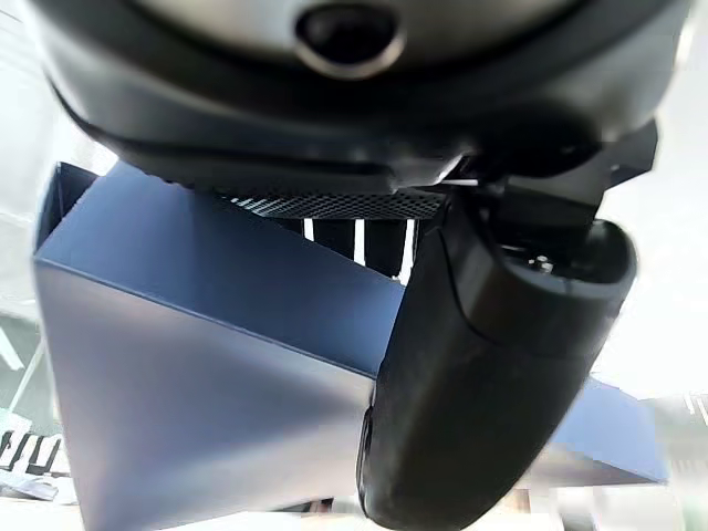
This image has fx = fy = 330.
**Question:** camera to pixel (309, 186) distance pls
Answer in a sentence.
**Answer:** That's 6.6 centimeters.

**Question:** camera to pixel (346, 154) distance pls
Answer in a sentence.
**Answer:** That's 5.6 centimeters.

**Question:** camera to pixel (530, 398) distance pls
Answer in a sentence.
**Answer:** That's 6.3 centimeters.

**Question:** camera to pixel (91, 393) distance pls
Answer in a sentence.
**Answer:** That's 10.6 centimeters.

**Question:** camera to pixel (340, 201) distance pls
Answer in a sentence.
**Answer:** That's 9.2 centimeters.

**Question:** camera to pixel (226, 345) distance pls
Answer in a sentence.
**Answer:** That's 9.6 centimeters.

